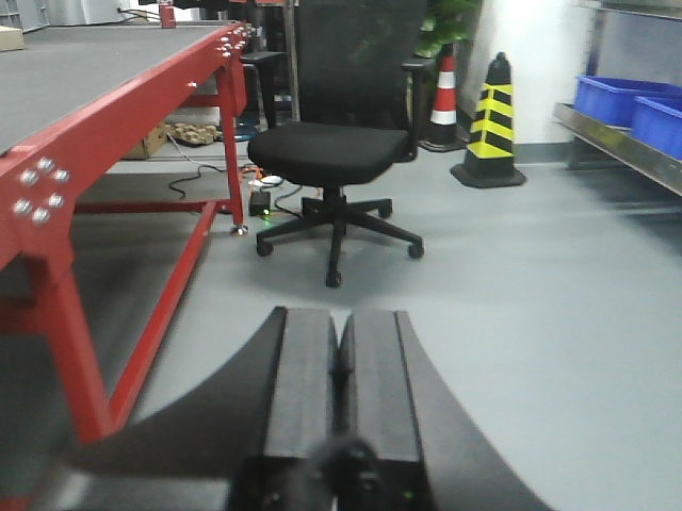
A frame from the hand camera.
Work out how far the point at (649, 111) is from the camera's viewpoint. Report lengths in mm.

Approximately 1993mm

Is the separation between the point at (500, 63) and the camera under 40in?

No

